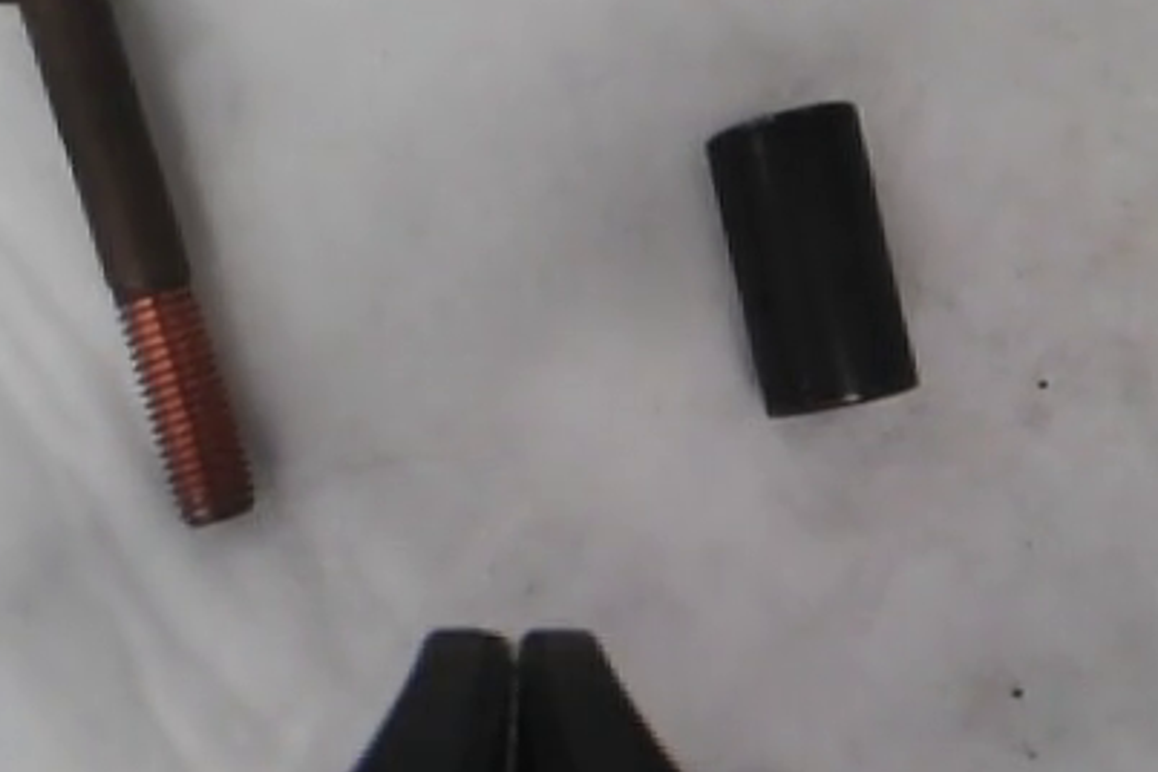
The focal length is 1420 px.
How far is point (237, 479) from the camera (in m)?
0.165
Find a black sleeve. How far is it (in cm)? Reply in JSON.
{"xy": [813, 260], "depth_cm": 16.1}
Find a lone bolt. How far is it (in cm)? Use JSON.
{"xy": [113, 200], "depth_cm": 16.1}
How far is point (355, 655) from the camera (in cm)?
17.1
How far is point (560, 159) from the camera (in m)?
0.174
